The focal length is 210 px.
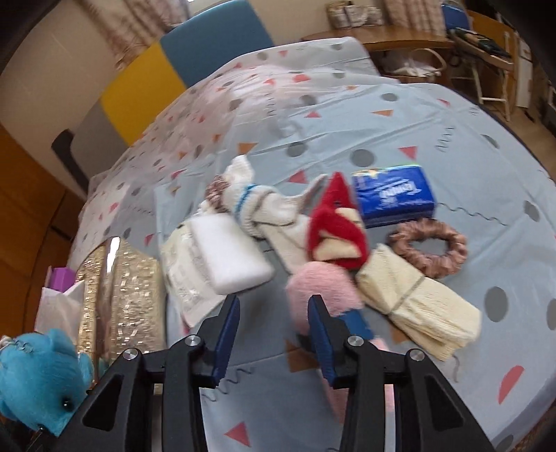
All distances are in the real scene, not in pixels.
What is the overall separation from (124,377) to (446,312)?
17.5 centimetres

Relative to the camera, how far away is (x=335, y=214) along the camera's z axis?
15.0cm

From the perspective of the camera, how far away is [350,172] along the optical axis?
0.728 feet

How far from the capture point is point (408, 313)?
0.389ft

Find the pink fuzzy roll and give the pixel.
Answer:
(323, 291)

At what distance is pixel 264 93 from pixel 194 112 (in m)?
0.23

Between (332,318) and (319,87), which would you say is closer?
(332,318)

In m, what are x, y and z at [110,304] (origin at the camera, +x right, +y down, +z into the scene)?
(-0.154, 0.058, 0.153)

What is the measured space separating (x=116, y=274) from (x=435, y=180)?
0.35 metres

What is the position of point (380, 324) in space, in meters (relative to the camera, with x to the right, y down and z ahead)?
(0.083, 0.064, 0.143)

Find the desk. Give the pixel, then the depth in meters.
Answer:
[383, 114], 0.244 meters

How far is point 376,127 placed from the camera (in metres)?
0.24

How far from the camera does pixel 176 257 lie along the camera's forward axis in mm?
224

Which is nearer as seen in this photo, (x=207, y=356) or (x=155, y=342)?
(x=207, y=356)

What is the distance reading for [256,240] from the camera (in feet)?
0.76

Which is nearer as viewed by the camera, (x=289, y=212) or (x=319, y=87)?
(x=289, y=212)

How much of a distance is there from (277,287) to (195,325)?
0.10m

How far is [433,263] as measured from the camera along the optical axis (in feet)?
0.43

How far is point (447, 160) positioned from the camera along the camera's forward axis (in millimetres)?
175
